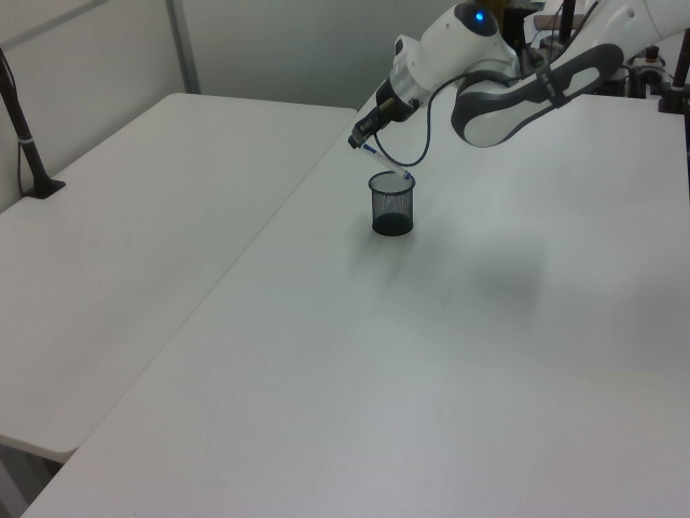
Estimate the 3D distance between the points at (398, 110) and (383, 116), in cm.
3.3
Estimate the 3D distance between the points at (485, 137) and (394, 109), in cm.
18.8
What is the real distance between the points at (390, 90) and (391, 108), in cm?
3.1
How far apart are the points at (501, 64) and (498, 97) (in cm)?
8.2
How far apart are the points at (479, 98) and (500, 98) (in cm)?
3.2
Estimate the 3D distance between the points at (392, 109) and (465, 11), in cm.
20.8
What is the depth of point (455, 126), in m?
1.039
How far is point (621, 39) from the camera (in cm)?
89.8
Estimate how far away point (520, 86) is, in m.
0.964
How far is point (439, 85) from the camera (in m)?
1.062
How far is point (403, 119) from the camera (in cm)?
114.9
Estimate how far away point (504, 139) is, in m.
1.024
